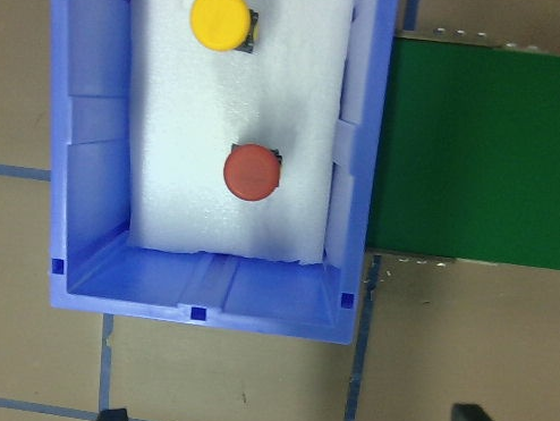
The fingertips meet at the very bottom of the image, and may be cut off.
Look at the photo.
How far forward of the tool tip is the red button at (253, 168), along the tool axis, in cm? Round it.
19
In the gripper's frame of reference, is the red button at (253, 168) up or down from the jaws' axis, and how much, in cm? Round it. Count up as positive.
8
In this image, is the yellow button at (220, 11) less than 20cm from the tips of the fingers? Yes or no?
no
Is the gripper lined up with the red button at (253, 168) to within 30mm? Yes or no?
no
